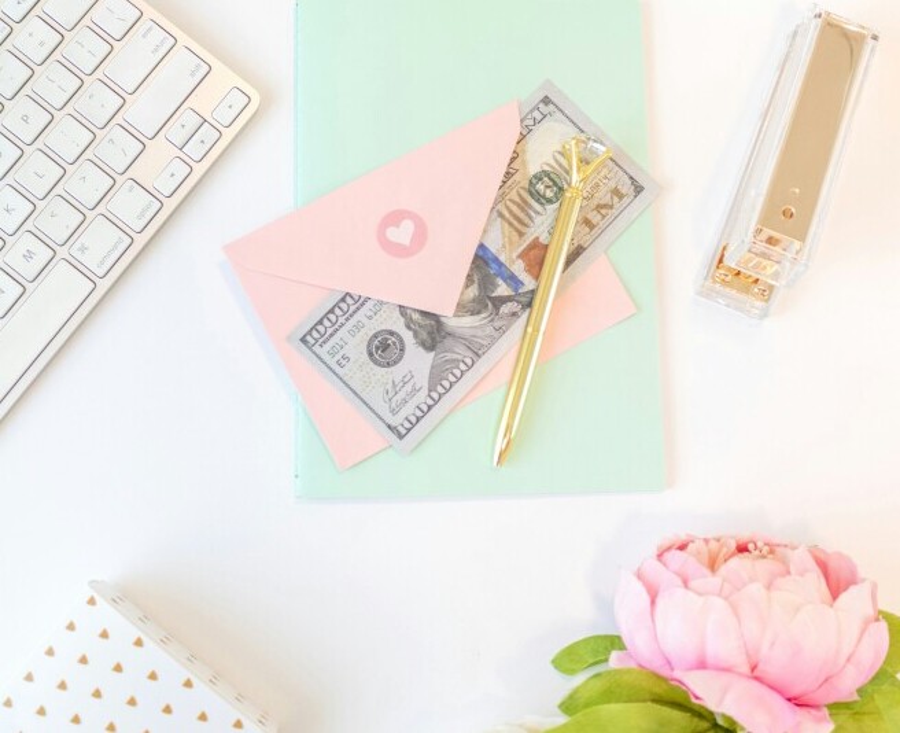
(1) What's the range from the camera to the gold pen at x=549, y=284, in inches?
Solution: 22.9
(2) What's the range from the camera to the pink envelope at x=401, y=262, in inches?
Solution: 22.9
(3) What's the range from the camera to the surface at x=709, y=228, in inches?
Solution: 23.8
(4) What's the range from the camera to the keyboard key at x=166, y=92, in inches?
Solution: 22.6
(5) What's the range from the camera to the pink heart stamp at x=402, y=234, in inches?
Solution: 23.0
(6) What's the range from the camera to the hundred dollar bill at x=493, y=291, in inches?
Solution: 23.1
